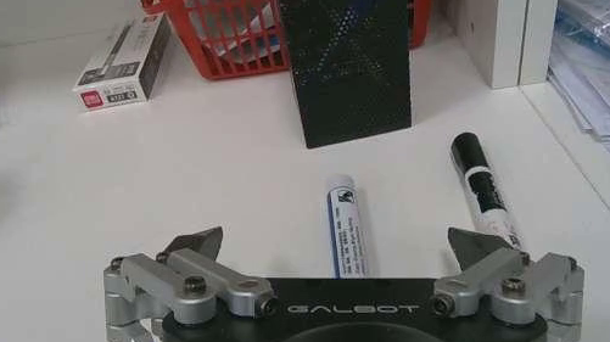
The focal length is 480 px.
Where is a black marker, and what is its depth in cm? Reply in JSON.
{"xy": [483, 189], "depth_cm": 24.6}
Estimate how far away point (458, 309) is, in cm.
12.0
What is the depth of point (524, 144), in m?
0.290
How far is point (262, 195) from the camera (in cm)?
28.6
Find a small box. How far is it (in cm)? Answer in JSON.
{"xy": [124, 57], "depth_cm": 42.5}
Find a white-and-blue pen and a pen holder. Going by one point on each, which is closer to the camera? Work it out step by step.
White-and-blue pen: at (343, 224), depth ≈ 23.8 cm
Pen holder: at (343, 51), depth ≈ 27.8 cm
Compare the depths: 23.8 < 27.8
Answer: white-and-blue pen
